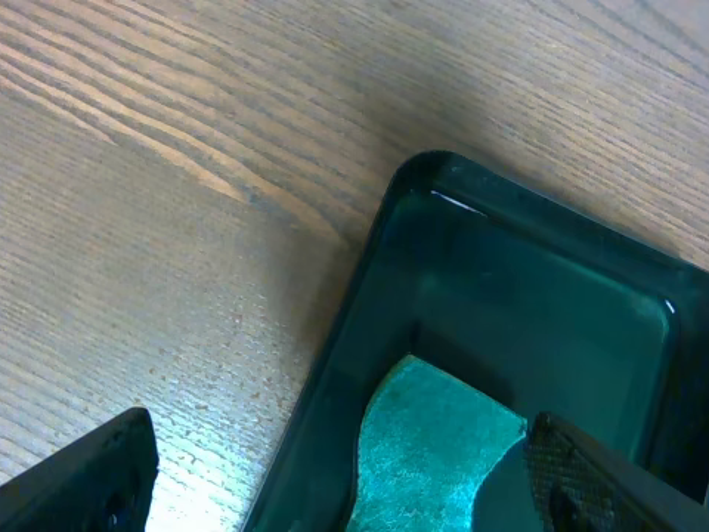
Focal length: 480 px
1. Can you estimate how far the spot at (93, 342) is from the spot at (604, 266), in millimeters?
270 millimeters
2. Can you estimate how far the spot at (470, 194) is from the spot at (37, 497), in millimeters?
232 millimeters
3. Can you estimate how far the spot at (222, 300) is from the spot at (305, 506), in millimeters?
108 millimeters
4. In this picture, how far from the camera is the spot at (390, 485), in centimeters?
21.3 centimeters
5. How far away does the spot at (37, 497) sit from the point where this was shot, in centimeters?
6.0 centimeters
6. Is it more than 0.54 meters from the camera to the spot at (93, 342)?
nope
